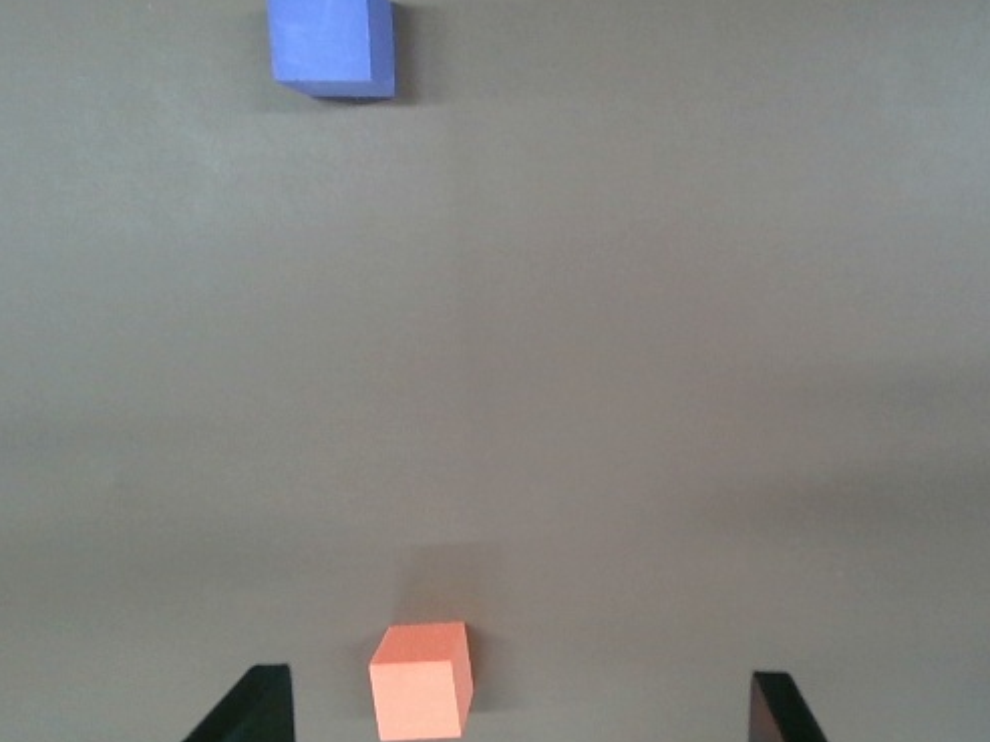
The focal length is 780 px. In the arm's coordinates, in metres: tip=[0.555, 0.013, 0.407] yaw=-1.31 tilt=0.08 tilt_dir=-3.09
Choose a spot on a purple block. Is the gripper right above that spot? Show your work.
Purple block: at (328, 31)
Spot straight below the gripper: (569, 374)
Offset right in the image ≈ -0.139 m
Offset up in the image ≈ 0.219 m
Image right, in the arm's axes = (cos(yaw), sin(yaw)) = (cos(-1.31), sin(-1.31)) = (0.258, -0.966)
Image up, in the arm's axes = (-sin(yaw), cos(yaw)) = (0.966, 0.258)
Move = offset right * image right + offset up * image up = -0.139 * (0.258, -0.966) + 0.219 * (0.966, 0.258) = (0.176, 0.191) m
New position = tip + move = (0.555, 0.013) + (0.176, 0.191) = (0.731, 0.204) m
Length of the move = sqrt(0.176^2 + 0.191^2) = 0.260 m
Lined up (within 0.02 m)? 0.260 >= 0.02, so no
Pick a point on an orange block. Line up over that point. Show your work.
Orange block: at (419, 678)
Spot straight below the gripper: (569, 374)
Offset right in the image ≈ -0.110 m
Offset up in the image ≈ -0.213 m
Image right, in the arm's axes = (cos(yaw), sin(yaw)) = (cos(-1.31), sin(-1.31)) = (0.258, -0.966)
Image up, in the arm's axes = (-sin(yaw), cos(yaw)) = (0.966, 0.258)
Move = offset right * image right + offset up * image up = -0.110 * (0.258, -0.966) + (-0.213) * (0.966, 0.258) = (-0.234, 0.051) m
New position = tip + move = (0.555, 0.013) + (-0.234, 0.051) = (0.321, 0.064) m
Length of the move = sqrt((-0.234)^2 + 0.051^2) = 0.239 m
Lined up already (within 0.02 m)? 0.239 >= 0.02, so no
